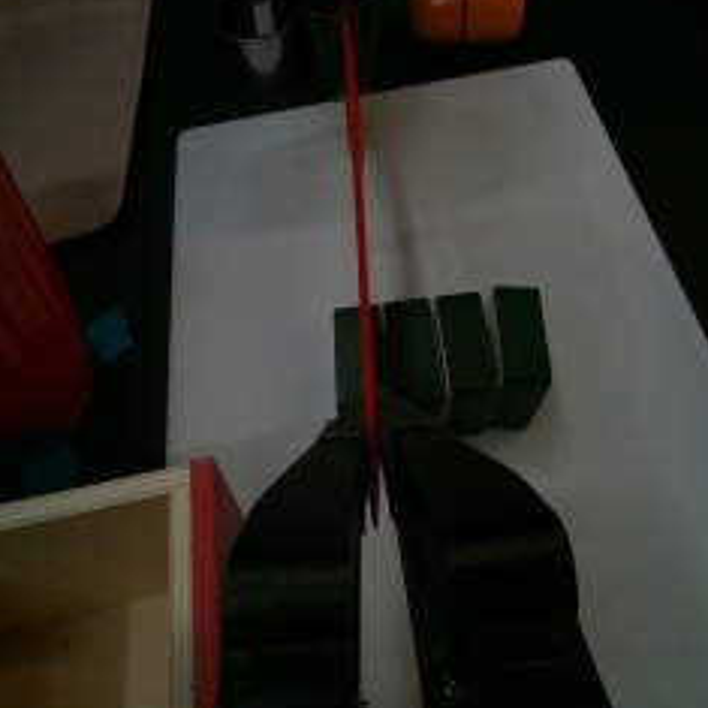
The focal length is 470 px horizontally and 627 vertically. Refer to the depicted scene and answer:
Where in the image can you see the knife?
(360, 200)

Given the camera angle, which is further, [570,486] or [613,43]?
[613,43]

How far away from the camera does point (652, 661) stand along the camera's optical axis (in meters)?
0.18

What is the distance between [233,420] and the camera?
0.762 feet

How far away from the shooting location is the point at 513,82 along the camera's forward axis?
311 millimetres

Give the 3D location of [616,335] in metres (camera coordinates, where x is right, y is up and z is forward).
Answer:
(0.134, 0.007, 0.233)

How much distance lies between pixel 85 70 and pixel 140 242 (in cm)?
15.4

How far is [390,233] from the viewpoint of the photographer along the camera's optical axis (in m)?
0.27

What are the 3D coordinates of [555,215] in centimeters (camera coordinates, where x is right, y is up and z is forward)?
(11.7, 6.0, 26.6)

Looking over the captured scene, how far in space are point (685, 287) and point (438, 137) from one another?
0.510 ft

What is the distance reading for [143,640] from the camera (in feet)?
0.63

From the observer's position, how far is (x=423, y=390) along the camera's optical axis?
188 mm

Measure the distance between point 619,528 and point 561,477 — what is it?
0.03m

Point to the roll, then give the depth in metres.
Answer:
(465, 350), 0.190 metres

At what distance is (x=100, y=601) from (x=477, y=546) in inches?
6.99

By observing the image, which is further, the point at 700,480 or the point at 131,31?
the point at 131,31

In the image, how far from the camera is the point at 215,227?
283 millimetres

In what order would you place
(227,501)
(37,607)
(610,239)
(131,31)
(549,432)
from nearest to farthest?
(227,501) < (37,607) < (549,432) < (610,239) < (131,31)

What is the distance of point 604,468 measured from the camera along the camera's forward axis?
0.683 ft
